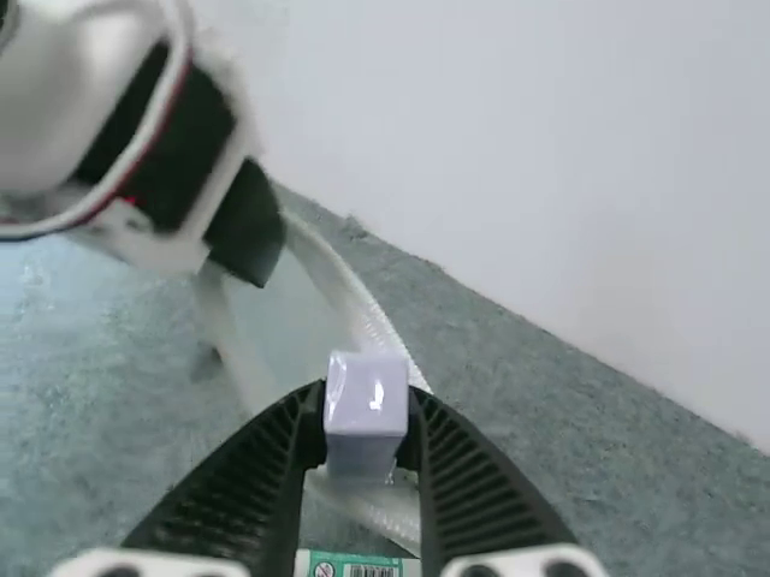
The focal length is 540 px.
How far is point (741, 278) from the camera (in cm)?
37.1
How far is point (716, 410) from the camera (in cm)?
40.6
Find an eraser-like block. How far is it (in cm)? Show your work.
Pixel: (367, 404)
Edges: (324, 417), (408, 417)
Size in the image = 408 - 324 = 84 px
Physical size ≈ 1.7 cm
Distance from the camera = focal length · physical size / size in the image = 540 · 1.7 / 84 = 10.9 cm
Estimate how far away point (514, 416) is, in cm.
37.2
